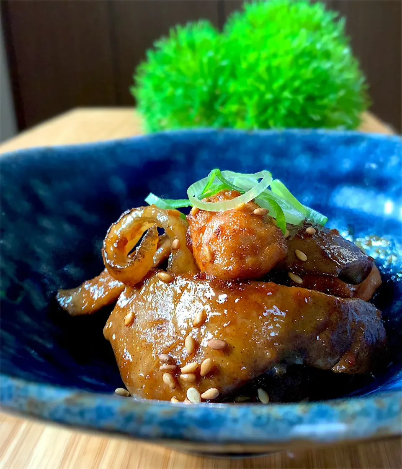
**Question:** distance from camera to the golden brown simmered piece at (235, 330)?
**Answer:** 12.0 cm

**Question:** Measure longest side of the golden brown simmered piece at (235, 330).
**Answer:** 5.0 cm

